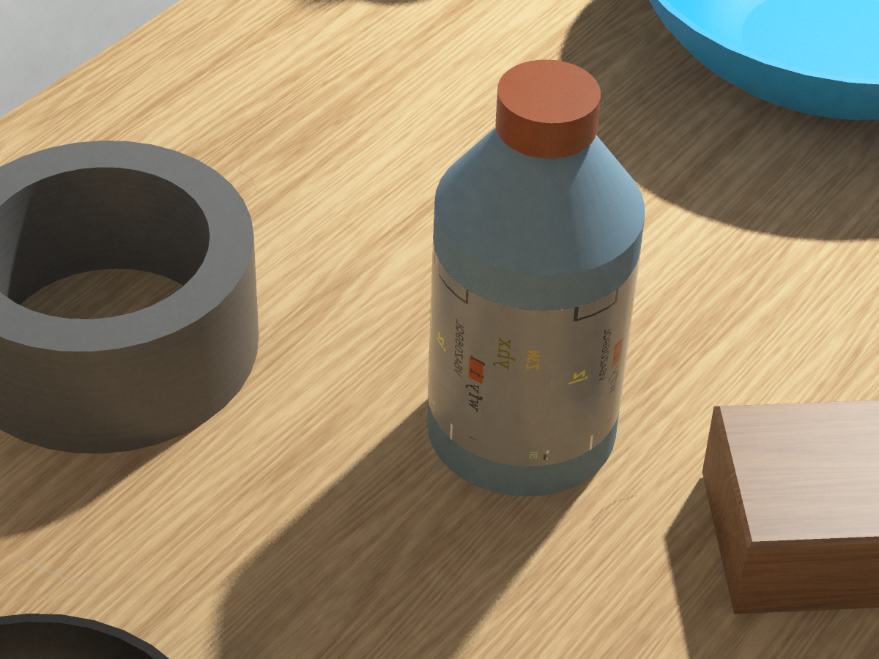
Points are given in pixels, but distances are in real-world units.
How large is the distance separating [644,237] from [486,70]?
0.381 feet

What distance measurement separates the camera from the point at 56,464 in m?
0.66

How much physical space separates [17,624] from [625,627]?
0.18 m

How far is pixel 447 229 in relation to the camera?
600mm

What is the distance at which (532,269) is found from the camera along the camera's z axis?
0.59 metres

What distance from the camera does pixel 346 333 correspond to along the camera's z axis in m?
0.71

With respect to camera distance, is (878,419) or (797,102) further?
(797,102)

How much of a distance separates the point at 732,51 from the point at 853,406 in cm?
17.0

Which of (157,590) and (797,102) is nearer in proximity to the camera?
(157,590)

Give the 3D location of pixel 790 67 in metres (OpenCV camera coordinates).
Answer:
(0.130, -0.097, 0.743)

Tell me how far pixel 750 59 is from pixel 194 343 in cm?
24.3

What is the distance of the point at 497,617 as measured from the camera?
0.62m

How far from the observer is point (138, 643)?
571 millimetres

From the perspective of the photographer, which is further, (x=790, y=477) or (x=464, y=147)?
(x=464, y=147)

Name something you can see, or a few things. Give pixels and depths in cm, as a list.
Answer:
- bottle (532,290): 59.2 cm

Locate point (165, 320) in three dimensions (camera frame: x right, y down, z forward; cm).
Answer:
(-8.8, -0.3, 64.3)

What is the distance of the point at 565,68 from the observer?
589mm

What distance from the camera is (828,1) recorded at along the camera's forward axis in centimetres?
85.6
